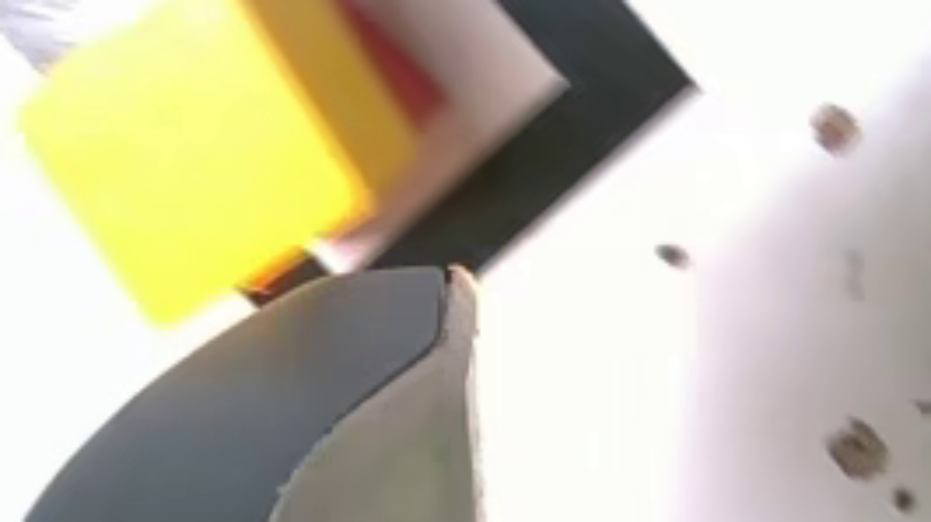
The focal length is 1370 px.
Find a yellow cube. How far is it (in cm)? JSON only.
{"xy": [229, 131], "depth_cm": 19.0}
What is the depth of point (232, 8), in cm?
18.4
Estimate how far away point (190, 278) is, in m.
0.199
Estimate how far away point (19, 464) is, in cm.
31.1
